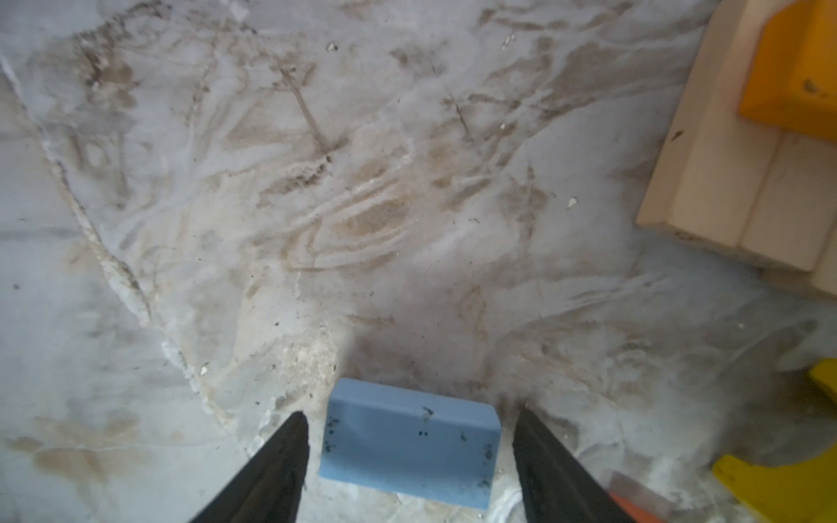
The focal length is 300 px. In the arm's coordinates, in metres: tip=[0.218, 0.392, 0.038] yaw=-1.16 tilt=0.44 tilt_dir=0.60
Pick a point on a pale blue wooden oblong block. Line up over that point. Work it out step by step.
Pale blue wooden oblong block: at (408, 448)
Going straight down, the gripper lands at: (410, 419)
Gap right in the picture ≈ -0.001 m
Gap up in the picture ≈ -0.009 m
Picture right, in the arm's axes = (cos(yaw), sin(yaw)) = (cos(-1.16), sin(-1.16)) = (0.399, -0.917)
Picture up, in the arm's axes = (-sin(yaw), cos(yaw)) = (0.917, 0.399)
Move = gap right × picture right + gap up × picture up = -0.001 × (0.399, -0.917) + (-0.009) × (0.917, 0.399) = (-0.009, -0.003) m
Goal = tip + move = (0.218, 0.392) + (-0.009, -0.003) = (0.209, 0.389) m
Length of the move = √((-0.009)² + (-0.003)²) = 0.009 m
Lined up already (within 0.02 m)? 0.009 < 0.02, so yes
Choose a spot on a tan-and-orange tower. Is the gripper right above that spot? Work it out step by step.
Tan-and-orange tower: at (706, 181)
Going straight down, the gripper lands at: (410, 419)
Gap right in the picture ≈ 0.093 m
Gap up in the picture ≈ 0.074 m
Picture right, in the arm's axes = (cos(yaw), sin(yaw)) = (cos(-1.16), sin(-1.16)) = (0.399, -0.917)
Picture up, in the arm's axes = (-sin(yaw), cos(yaw)) = (0.917, 0.399)
Move = gap right × picture right + gap up × picture up = 0.093 × (0.399, -0.917) + 0.074 × (0.917, 0.399) = (0.105, -0.056) m
Goal = tip + move = (0.218, 0.392) + (0.105, -0.056) = (0.323, 0.336) m
Length of the move = √(0.105² + (-0.056)²) = 0.119 m
Lined up (within 0.02 m)? 0.119 ≥ 0.02, so no
